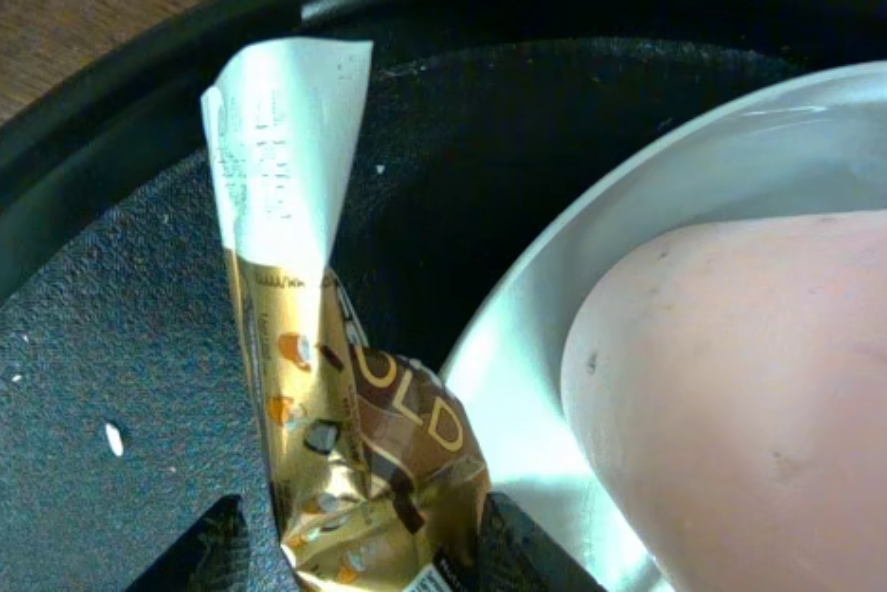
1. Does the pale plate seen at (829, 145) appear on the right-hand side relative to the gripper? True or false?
True
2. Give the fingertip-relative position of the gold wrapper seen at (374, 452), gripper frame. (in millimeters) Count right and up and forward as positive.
(2, 19, -5)
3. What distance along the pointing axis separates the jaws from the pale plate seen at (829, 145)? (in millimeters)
51
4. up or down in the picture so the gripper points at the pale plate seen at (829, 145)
up
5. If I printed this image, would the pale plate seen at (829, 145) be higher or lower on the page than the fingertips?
Higher
